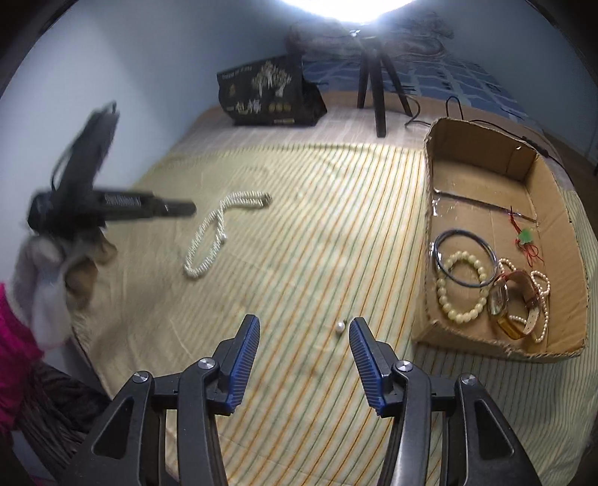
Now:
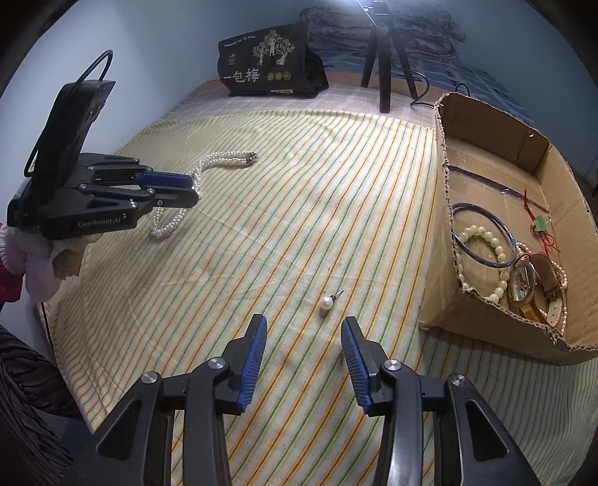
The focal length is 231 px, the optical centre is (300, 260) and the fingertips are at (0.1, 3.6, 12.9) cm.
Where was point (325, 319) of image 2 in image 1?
[340, 339]
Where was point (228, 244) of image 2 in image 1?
[258, 282]
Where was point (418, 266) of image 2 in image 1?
[410, 292]
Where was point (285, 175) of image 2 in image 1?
[298, 216]
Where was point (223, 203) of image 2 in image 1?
[248, 245]
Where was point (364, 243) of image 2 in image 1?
[367, 276]
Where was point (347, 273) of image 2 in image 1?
[355, 302]
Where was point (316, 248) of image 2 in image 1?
[330, 283]
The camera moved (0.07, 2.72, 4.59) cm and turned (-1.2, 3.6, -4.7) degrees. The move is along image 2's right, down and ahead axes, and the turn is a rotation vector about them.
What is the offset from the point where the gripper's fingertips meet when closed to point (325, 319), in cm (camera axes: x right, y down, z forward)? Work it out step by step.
In image 1: (340, 339)
Lens distortion: too large to triangulate
Estimated depth ≈ 14.2 cm
Right of the camera ≈ 1.5 cm
Down from the camera ≈ 3.8 cm
Offset = (right, down, depth) - fingertips = (1.5, 3.8, 14.2) - (0.1, 3.6, 12.9) = (1.4, 0.2, 1.3) cm
Between the fingers? maybe
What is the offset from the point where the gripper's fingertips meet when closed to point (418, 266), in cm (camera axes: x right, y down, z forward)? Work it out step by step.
In image 1: (410, 292)
Lens distortion: small
With the camera's turn undone = (410, 292) rotated by (1.2, -3.6, 4.7) degrees = (390, 294)
Parallax in x = 390 - 418 = -28 px
Pixels from centre = 390 - 300 = 90 px
Depth = (focal length × move right - pixels from centre × move ahead) / parallax = (231 × 0.07 - 90 × 4.59) / (-28) = (16.17 - 413.1) / (-28) = -396.93 / (-28) = 14.2 cm
Right of the camera ≈ 7.9 cm
Down from the camera ≈ 0.4 cm
Offset = (right, down, depth) - fingertips = (7.9, 0.4, 14.2) - (0.1, 3.6, 12.9) = (7.8, -3.2, 1.3) cm
Between the fingers? no
